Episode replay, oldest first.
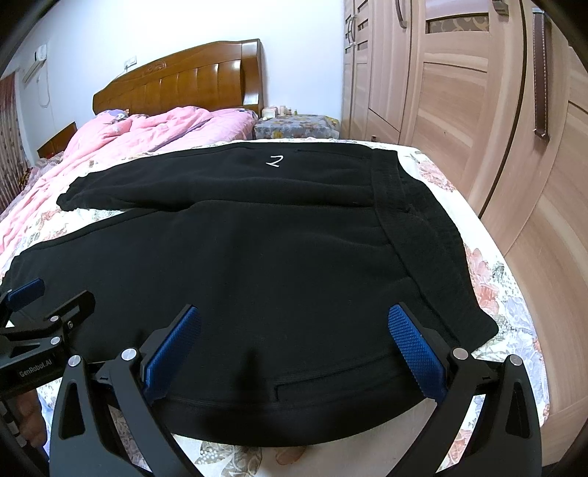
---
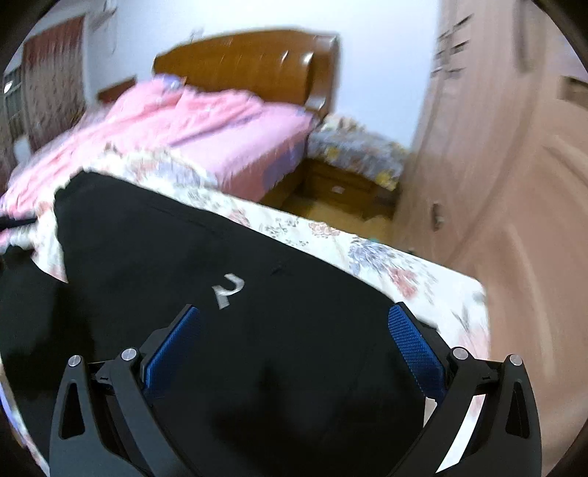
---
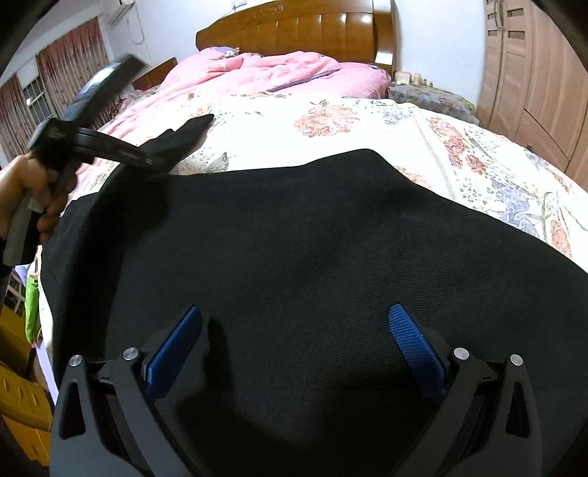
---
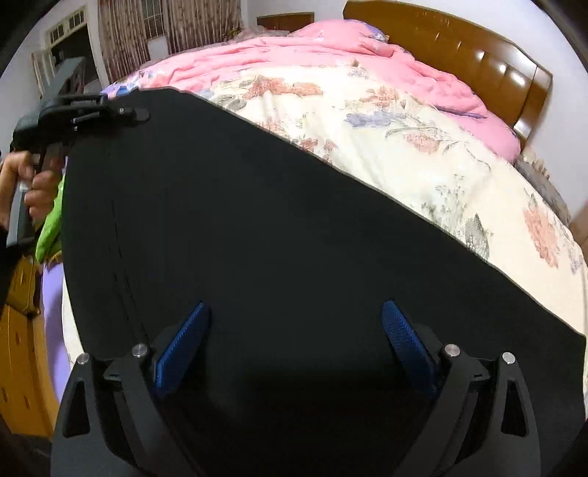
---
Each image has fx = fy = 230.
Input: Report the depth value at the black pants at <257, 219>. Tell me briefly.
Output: Approximately 13.9 centimetres.
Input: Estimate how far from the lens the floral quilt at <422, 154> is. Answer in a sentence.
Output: The camera is 20.4 centimetres from the floral quilt at <422, 154>.
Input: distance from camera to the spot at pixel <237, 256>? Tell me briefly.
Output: Roughly 12.5 centimetres from the viewpoint.
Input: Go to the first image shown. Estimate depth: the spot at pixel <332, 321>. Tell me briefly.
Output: Approximately 17.6 centimetres.
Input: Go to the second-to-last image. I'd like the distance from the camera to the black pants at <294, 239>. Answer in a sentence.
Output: I'd estimate 13.8 centimetres.
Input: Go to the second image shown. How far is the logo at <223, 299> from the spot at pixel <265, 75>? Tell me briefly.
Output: Roughly 155.4 centimetres in a straight line.
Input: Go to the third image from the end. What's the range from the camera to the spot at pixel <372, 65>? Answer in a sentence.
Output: It's 104.2 centimetres away.
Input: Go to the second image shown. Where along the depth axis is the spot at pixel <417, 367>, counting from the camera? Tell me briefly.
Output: About 7.8 centimetres from the camera.
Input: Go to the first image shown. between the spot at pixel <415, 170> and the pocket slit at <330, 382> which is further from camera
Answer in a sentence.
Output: My answer is the spot at pixel <415, 170>.
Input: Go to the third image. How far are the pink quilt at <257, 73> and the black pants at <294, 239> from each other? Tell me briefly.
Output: About 104.8 centimetres, straight-line.
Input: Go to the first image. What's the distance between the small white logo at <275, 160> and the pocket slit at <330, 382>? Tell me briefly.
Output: Approximately 36.0 centimetres.
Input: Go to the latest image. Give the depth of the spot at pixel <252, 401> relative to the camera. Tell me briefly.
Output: About 8.5 centimetres.
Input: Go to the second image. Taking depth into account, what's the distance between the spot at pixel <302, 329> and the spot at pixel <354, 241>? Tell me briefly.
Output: Roughly 13.7 centimetres.
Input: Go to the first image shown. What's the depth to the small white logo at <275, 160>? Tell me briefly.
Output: Somewhere near 39.1 centimetres.
